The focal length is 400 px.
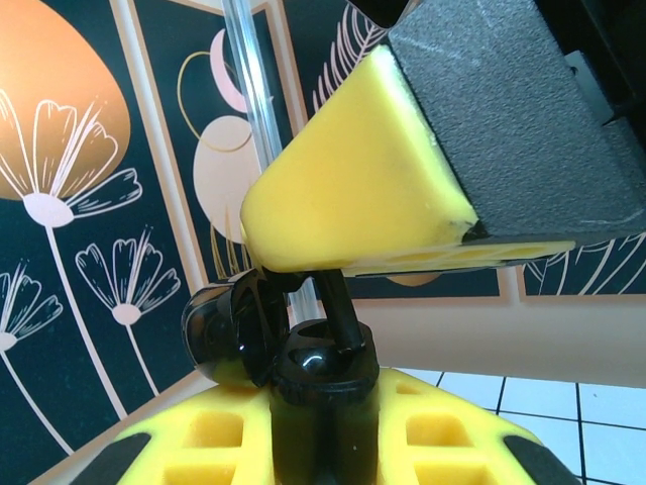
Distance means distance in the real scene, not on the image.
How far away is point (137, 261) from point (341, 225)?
592mm

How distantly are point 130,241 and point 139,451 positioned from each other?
58.2cm

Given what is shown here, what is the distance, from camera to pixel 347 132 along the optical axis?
64 mm

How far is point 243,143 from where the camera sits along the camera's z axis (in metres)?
0.808

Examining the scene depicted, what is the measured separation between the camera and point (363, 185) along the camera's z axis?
0.064m

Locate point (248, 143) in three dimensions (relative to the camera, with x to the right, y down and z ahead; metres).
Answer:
(-0.149, -0.207, 0.823)

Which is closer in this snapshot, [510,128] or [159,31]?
[510,128]

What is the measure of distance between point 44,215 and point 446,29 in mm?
560

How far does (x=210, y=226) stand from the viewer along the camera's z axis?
0.715 metres

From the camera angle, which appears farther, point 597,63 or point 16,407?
point 16,407

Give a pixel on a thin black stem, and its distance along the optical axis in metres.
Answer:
[339, 303], 0.081 metres

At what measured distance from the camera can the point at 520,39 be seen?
0.065 meters

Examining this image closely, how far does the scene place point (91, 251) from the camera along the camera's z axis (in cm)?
53.4

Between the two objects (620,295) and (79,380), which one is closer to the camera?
(79,380)

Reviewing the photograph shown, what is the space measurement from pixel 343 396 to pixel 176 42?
76.9cm

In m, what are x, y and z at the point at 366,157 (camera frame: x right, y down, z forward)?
(0.007, -0.014, 0.063)

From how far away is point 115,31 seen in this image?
0.592 meters

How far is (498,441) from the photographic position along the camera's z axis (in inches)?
2.40
